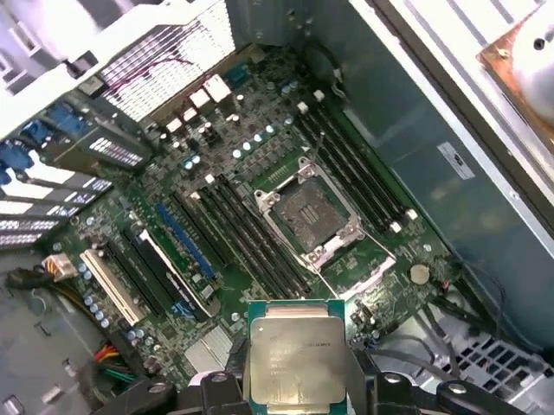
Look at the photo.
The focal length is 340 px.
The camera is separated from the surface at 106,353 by 30.3 centimeters.
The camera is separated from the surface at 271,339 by 15.2 centimeters.
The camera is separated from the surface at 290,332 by 15.2 centimeters.
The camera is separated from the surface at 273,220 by 34.2 centimeters.
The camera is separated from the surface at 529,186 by 19.4 centimeters.
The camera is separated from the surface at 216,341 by 33.1 centimeters.
